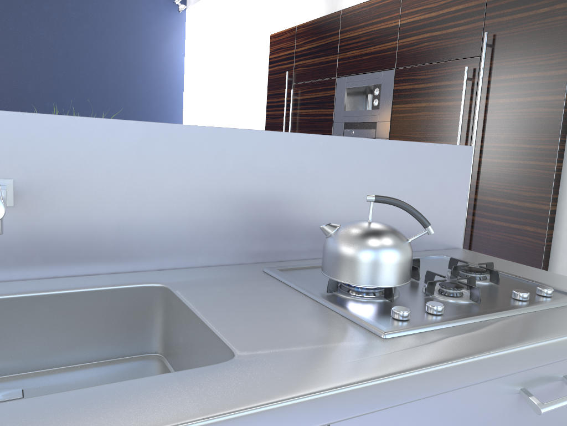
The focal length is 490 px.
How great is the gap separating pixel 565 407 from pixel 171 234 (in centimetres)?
103

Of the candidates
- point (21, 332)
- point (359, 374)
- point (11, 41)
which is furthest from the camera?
point (11, 41)

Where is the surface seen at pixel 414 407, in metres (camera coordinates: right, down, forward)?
(0.23, 0.34, 0.86)

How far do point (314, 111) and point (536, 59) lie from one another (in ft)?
7.68

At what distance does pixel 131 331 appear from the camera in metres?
1.20

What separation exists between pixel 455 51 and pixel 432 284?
8.55 feet

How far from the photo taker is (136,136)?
1.24m

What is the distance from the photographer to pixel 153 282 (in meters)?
1.21

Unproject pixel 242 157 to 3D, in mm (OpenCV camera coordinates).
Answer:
(-115, -156, 1394)

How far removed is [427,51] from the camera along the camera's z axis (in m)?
3.56

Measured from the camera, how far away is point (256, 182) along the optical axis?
4.68ft

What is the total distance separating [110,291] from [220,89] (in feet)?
20.8

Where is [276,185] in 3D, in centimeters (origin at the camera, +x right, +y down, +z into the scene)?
(-2, -8, 146)

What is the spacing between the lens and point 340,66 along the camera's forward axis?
4.49m

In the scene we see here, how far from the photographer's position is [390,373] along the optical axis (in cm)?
79

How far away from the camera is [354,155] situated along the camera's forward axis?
1.58 meters

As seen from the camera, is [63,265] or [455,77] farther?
[455,77]

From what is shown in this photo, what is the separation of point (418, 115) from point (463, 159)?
191cm

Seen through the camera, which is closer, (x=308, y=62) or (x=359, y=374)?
(x=359, y=374)

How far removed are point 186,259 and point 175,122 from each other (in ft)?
21.9

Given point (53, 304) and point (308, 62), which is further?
point (308, 62)

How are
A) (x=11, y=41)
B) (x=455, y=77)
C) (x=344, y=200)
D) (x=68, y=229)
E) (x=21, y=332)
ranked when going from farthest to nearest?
(x=11, y=41) → (x=455, y=77) → (x=344, y=200) → (x=68, y=229) → (x=21, y=332)

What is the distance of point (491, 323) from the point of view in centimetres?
106
